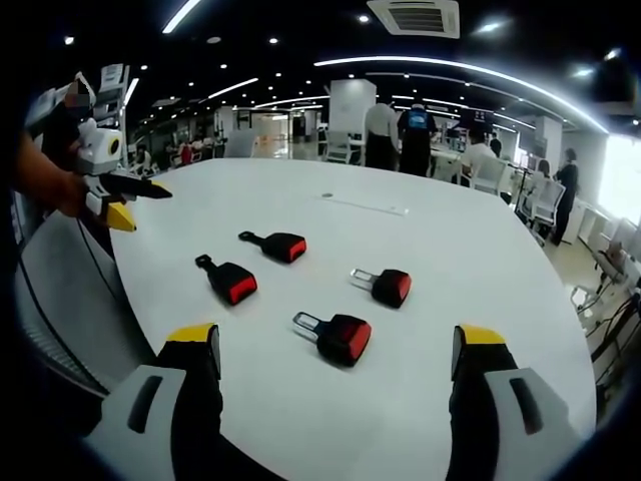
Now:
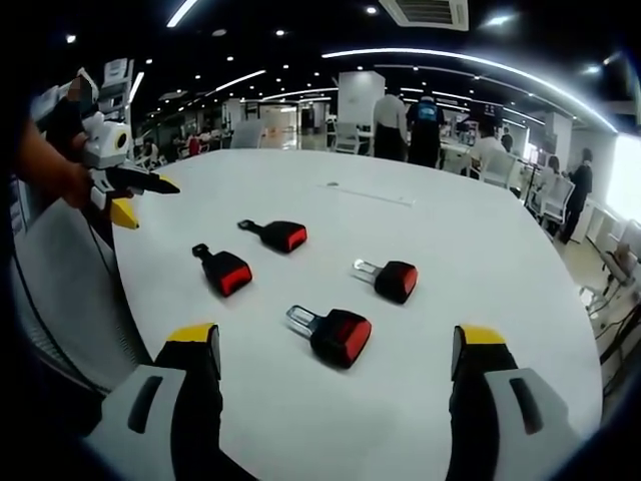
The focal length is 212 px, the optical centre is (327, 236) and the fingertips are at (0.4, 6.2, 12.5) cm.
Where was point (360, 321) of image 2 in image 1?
[361, 324]
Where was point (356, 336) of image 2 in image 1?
[358, 337]
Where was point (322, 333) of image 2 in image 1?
[327, 336]
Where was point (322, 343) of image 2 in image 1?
[328, 345]
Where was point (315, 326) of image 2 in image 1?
[321, 330]
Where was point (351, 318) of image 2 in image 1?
[352, 321]
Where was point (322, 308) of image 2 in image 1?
[325, 313]
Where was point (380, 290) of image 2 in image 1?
[376, 296]
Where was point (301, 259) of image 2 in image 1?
[302, 268]
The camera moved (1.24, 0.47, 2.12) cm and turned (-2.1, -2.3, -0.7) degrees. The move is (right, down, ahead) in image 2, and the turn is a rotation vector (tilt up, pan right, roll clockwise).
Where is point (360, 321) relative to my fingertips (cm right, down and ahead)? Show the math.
In image 1: (361, 324)
Lens distortion: small
With the camera's turn undone = (361, 324) rotated by (2.1, 2.3, 0.7) degrees = (368, 316)
Parallax in x = 368 − 360 = 8 px, too small to triangulate
Estimated depth ≈ 19.1 cm
Right of the camera ≈ 3.2 cm
Down from the camera ≈ 8.2 cm
From the fingertips = (right, down, depth) − fingertips = (3.2, 8.2, 19.1) − (0.4, 6.2, 12.5) = (2.8, 2.0, 6.6) cm
Between the fingers? no
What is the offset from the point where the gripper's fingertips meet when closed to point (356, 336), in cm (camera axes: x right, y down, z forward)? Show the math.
In image 1: (358, 337)
Lens distortion: small
With the camera's turn undone = (358, 337) rotated by (2.1, 2.3, 0.7) degrees = (365, 329)
Parallax in x = 365 − 356 = 9 px, too small to triangulate
Estimated depth ≈ 17.9 cm
Right of the camera ≈ 2.7 cm
Down from the camera ≈ 9.3 cm
From the fingertips = (right, down, depth) − fingertips = (2.7, 9.3, 17.9) − (0.4, 6.2, 12.5) = (2.3, 3.1, 5.4) cm
Between the fingers? no
